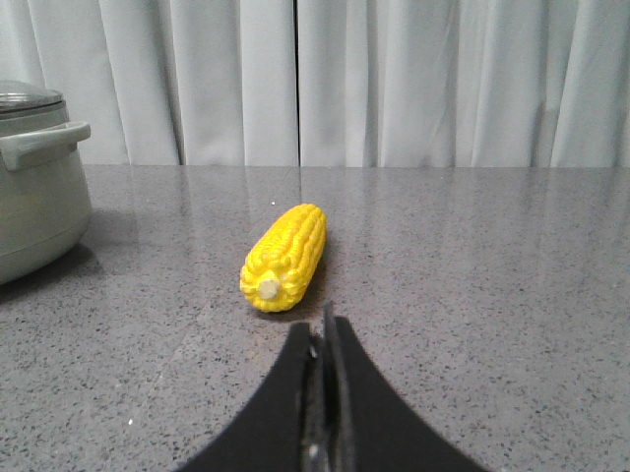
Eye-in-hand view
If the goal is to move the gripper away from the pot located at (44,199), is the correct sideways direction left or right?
Right
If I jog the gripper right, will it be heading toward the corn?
Nope
